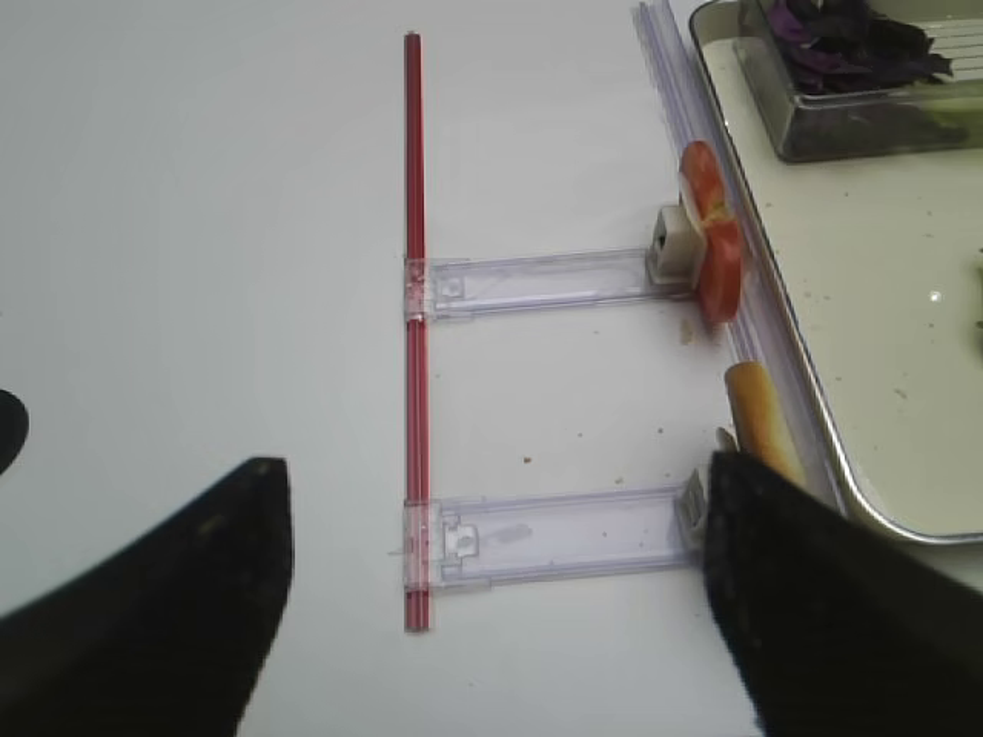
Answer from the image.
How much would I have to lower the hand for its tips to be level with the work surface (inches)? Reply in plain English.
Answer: The tips are 8 inches up.
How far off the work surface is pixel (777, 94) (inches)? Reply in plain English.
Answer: It's 1 inch up.
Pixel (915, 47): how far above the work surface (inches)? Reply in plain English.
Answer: It's 1 inch up.
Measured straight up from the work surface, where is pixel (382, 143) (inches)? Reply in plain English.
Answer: Its height is 0 inches.
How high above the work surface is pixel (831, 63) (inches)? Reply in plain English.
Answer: Its height is 1 inch.
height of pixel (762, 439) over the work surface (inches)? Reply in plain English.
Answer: Its height is 3 inches.
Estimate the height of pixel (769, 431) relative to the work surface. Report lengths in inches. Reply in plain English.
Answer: It's 3 inches up.
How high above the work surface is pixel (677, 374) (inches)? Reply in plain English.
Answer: It's 0 inches up.
